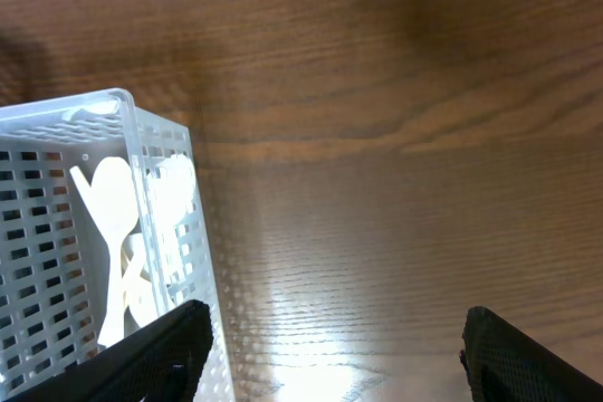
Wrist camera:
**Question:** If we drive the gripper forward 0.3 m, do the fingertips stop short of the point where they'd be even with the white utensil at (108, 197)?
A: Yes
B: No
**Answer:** B

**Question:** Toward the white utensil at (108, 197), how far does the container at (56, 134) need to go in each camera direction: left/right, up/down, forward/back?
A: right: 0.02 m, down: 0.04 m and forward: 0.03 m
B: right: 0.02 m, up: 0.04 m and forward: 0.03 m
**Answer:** A

